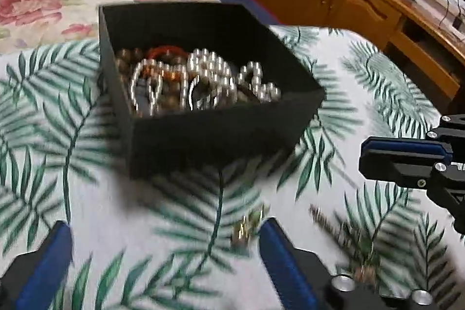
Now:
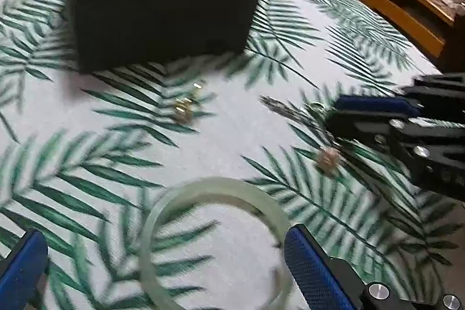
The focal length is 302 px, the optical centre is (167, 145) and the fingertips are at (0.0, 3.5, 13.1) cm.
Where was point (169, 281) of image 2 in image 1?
out of view
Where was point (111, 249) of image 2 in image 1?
out of view
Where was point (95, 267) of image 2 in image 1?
out of view
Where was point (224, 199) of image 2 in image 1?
out of view
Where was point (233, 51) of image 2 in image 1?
[284, 150]
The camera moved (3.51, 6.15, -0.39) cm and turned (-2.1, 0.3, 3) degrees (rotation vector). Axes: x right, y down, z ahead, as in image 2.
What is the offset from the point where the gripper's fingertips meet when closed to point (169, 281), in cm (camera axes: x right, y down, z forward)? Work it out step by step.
Match in image 1: out of view, so can't triangulate
Depth ≈ 11.5 cm
Right of the camera ≈ 0.1 cm
Down from the camera ≈ 5.6 cm
From the fingertips = (right, down, depth) − fingertips = (0.1, 5.6, 11.5) − (0.0, 3.5, 13.1) = (0.1, 2.1, -1.6) cm
Between the fingers? maybe
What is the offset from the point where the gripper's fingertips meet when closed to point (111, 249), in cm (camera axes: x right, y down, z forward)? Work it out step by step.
Match in image 1: out of view, so can't triangulate
Depth ≈ 12.2 cm
Right of the camera ≈ -2.4 cm
Down from the camera ≈ 4.4 cm
From the fingertips = (right, down, depth) − fingertips = (-2.4, 4.4, 12.2) − (0.0, 3.5, 13.1) = (-2.4, 0.9, -0.9) cm
Between the fingers? maybe
